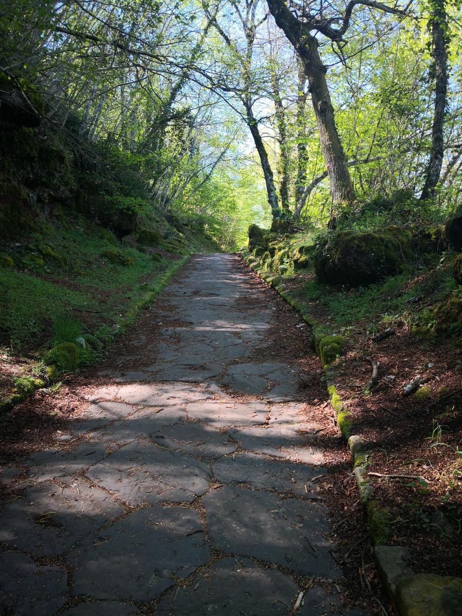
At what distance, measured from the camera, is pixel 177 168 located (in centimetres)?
2142

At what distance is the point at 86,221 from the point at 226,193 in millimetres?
20898

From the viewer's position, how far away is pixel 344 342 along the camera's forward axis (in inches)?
183

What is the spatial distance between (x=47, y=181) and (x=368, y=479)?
10.3m

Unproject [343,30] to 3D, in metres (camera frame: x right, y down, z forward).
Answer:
(2.55, -6.32, 8.75)

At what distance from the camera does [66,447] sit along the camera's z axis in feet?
10.1

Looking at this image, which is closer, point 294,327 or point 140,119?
point 294,327

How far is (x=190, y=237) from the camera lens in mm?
25891

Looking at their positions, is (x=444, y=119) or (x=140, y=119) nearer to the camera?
(x=444, y=119)

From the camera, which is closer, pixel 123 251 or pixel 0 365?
pixel 0 365

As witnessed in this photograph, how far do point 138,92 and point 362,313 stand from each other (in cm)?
643

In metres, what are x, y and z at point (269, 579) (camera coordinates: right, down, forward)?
(0.19, 1.34, 1.90)

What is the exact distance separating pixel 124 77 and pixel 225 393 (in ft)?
23.2

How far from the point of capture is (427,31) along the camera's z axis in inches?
311

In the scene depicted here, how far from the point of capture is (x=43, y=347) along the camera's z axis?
4609 mm

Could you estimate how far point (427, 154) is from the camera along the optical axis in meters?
8.09

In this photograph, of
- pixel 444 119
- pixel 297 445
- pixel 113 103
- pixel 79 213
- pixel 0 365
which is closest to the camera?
pixel 297 445

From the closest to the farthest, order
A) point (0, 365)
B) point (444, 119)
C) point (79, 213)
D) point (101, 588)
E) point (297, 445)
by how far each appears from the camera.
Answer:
point (101, 588)
point (297, 445)
point (0, 365)
point (444, 119)
point (79, 213)

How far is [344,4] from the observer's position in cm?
901

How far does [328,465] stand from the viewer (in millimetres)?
2867

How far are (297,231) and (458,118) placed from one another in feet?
18.7

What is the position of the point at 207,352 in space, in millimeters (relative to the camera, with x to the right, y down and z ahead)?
(-330, 618, 5344)

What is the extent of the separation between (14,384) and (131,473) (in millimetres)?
1764
